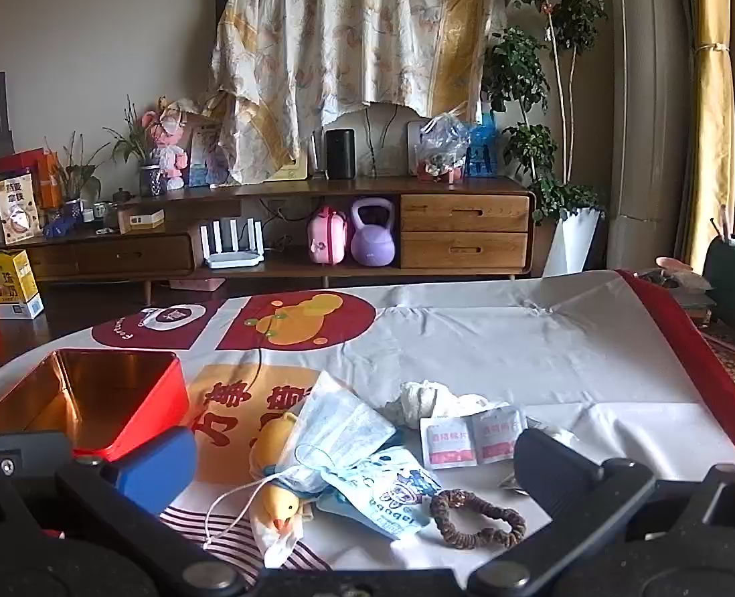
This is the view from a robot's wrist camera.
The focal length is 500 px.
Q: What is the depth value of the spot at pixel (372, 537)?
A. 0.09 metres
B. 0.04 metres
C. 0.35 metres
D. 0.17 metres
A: C
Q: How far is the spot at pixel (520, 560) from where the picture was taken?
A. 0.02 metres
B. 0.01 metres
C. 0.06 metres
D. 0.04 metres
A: C
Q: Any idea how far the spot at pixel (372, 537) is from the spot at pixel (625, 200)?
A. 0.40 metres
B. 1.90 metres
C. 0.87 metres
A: B
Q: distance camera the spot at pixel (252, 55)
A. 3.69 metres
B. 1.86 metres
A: B
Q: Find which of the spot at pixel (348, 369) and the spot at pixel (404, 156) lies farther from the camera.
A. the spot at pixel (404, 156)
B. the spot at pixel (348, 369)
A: A
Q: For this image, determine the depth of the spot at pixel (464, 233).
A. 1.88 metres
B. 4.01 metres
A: A
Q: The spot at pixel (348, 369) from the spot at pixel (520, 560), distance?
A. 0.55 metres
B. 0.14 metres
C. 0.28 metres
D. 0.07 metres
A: A
